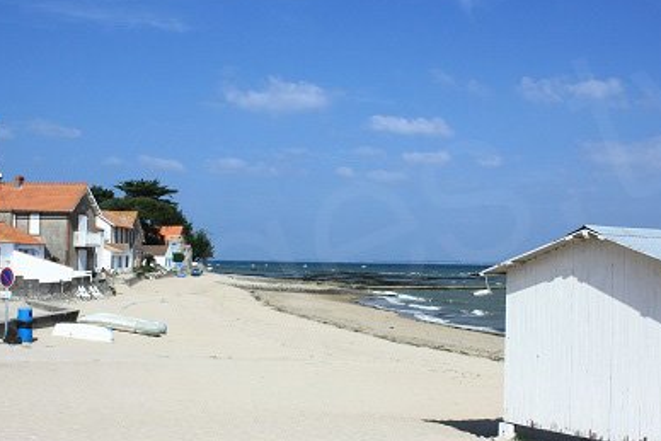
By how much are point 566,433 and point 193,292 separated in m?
54.0

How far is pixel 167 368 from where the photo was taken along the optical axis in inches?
826

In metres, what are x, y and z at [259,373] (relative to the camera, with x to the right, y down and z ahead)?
(-1.71, 3.72, 20.89)

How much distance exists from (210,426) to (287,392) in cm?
464

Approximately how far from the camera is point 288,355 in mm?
26352

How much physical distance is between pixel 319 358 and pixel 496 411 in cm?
985

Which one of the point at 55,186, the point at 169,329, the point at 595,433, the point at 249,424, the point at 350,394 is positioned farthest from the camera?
the point at 55,186

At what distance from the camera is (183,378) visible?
19.3 m

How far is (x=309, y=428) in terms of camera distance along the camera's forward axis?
44.0ft

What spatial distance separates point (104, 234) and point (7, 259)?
34224 mm

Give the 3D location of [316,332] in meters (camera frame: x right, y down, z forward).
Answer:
(-0.62, 4.80, 36.83)

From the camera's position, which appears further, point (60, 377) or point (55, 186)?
point (55, 186)

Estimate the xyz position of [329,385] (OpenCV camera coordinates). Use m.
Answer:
(-0.02, 3.73, 19.39)

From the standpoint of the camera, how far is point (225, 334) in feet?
107

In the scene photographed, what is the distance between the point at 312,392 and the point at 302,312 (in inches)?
1401

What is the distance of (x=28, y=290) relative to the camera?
4073 cm

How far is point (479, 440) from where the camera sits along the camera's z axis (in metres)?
12.9

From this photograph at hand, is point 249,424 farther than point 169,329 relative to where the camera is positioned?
No

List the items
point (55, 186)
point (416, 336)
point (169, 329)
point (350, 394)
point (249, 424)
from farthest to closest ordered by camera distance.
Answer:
point (55, 186) → point (416, 336) → point (169, 329) → point (350, 394) → point (249, 424)

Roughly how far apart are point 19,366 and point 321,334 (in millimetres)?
17886

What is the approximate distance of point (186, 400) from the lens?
52.8 ft

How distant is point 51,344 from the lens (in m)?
24.3

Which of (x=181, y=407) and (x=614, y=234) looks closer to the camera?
(x=614, y=234)
